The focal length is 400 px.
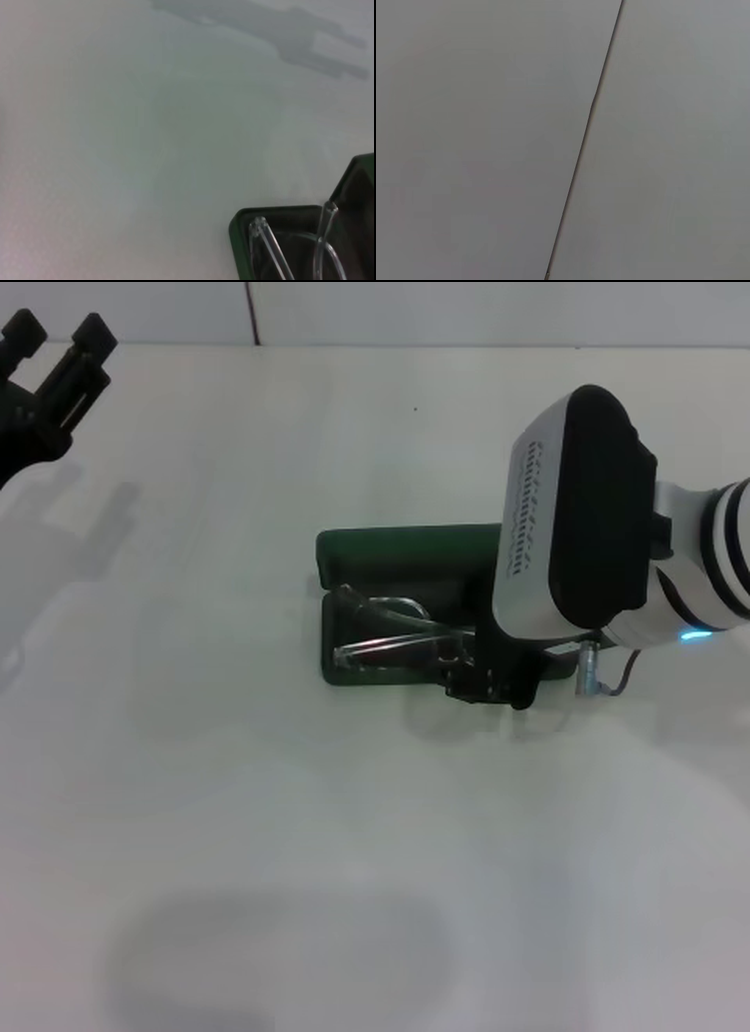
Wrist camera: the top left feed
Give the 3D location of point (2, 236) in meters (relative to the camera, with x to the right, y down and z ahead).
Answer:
(-0.097, 0.051, 0.212)

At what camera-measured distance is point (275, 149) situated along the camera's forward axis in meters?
0.29

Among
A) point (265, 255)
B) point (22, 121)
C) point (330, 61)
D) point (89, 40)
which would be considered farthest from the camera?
point (330, 61)

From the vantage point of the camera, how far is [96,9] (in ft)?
1.13

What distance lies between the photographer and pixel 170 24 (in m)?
0.35

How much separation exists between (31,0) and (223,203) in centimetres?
22.9

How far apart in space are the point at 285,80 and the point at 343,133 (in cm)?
6.6

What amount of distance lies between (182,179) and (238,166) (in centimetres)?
4.3

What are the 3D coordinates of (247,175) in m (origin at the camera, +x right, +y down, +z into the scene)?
(0.041, 0.024, 0.271)

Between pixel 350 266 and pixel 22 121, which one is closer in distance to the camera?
pixel 350 266

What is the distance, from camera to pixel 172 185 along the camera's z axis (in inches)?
9.95

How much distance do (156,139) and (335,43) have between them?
0.753 feet

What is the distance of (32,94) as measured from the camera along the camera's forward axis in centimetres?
27.2

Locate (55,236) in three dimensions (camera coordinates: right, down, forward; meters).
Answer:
(-0.071, 0.052, 0.218)

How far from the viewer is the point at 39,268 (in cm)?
20.7

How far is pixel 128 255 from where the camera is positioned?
22.1 centimetres

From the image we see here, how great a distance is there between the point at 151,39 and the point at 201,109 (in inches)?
3.30

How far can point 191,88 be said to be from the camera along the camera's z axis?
12.21 inches

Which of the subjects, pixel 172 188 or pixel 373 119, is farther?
pixel 373 119

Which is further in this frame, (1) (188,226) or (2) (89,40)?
(2) (89,40)

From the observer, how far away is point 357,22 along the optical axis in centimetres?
43.2

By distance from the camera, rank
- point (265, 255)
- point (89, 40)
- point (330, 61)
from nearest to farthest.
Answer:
1. point (265, 255)
2. point (89, 40)
3. point (330, 61)

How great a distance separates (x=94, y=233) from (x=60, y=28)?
6.96 inches
